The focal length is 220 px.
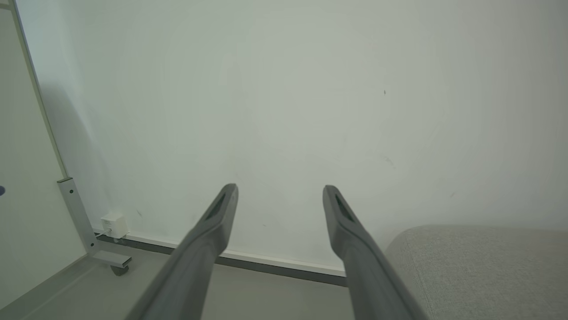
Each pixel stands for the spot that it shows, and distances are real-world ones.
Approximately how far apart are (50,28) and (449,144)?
1.300 metres

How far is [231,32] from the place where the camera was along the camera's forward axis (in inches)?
21.36

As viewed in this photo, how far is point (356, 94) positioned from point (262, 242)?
1.813 feet

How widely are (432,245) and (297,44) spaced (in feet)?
1.690

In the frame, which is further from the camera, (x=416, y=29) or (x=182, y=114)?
(x=182, y=114)

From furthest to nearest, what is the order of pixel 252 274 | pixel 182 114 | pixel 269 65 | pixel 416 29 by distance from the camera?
pixel 252 274 → pixel 182 114 → pixel 269 65 → pixel 416 29

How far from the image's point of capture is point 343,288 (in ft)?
2.323

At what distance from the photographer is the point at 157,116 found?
695 millimetres

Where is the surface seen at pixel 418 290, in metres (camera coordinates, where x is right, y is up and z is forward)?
(0.209, -0.170, 0.317)

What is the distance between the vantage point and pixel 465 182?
50.8cm

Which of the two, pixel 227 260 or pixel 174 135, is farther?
pixel 227 260

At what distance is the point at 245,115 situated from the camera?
0.611 meters

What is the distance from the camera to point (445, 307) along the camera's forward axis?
0.272m

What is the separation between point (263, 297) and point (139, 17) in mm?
925

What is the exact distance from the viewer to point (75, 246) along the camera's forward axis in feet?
2.516

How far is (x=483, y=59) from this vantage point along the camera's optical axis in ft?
1.370

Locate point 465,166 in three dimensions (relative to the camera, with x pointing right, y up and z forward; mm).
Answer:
(441, 29, 496)

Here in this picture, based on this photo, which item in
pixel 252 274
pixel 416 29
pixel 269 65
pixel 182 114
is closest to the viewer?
pixel 416 29

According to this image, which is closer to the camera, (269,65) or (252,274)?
(269,65)

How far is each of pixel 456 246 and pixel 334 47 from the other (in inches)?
18.69

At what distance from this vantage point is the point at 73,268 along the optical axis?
0.769m

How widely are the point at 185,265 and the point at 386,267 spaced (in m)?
0.063

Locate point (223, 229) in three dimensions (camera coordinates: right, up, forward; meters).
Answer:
(-0.023, -0.020, 0.085)
